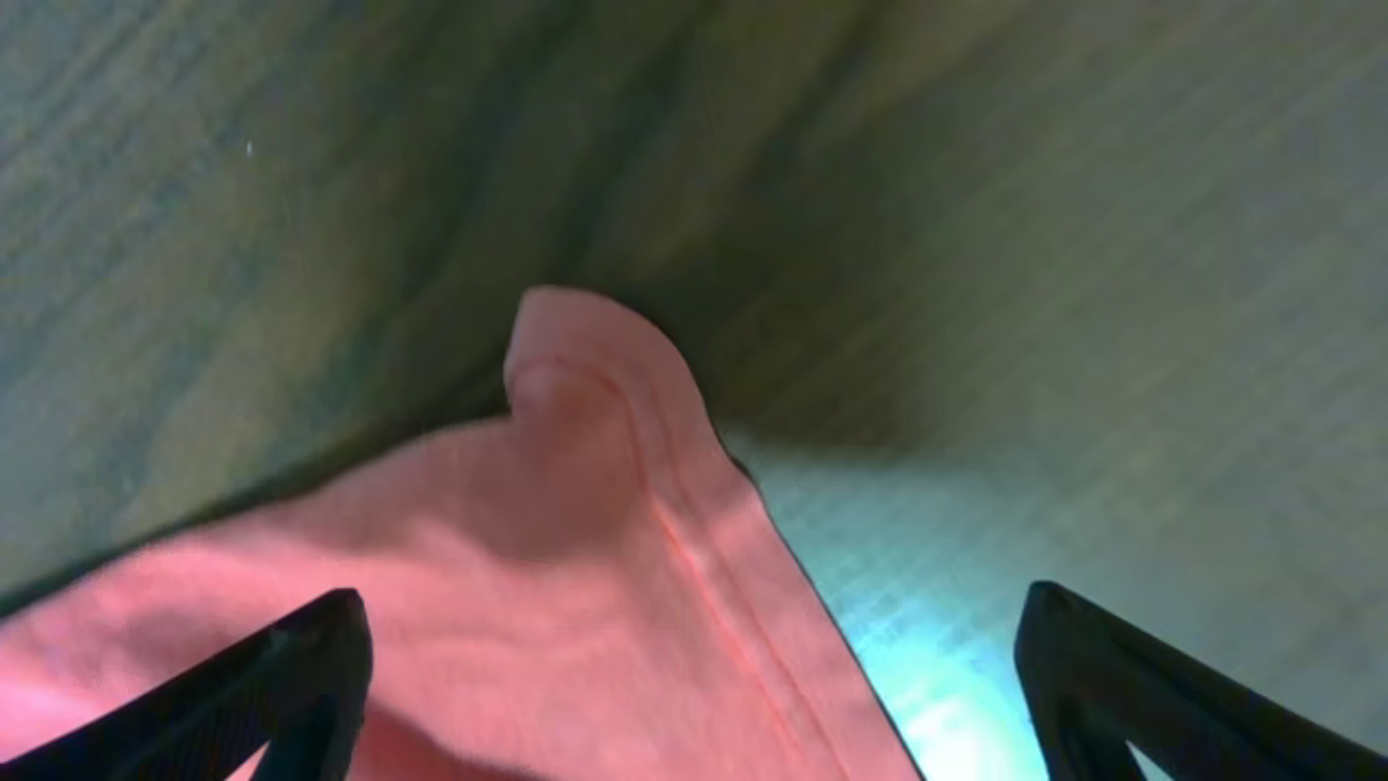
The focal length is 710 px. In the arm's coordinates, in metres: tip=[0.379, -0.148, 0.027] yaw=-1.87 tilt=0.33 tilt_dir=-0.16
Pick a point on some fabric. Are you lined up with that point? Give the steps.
Fabric: pixel (610, 647)
Where the gripper would land: (697, 555)
Error right in the picture ≈ -0.017 m
Error up in the picture ≈ -0.020 m
Picture right, in the arm's axes = (cos(yaw), sin(yaw)) = (cos(-1.87), sin(-1.87)) = (-0.295, -0.956)
Picture up, in the arm's axes = (-sin(yaw), cos(yaw)) = (0.956, -0.295)
Move = error right · picture right + error up · picture up = -0.017 · (-0.295, -0.956) + (-0.020) · (0.956, -0.295) = (-0.014, 0.022) m
Goal = tip + move = (0.379, -0.148) + (-0.014, 0.022) = (0.365, -0.126) m
Distance to move = √((-0.014)² + 0.022²) = 0.026 m
Lined up (within 0.02 m)? 0.026 ≥ 0.02, so no
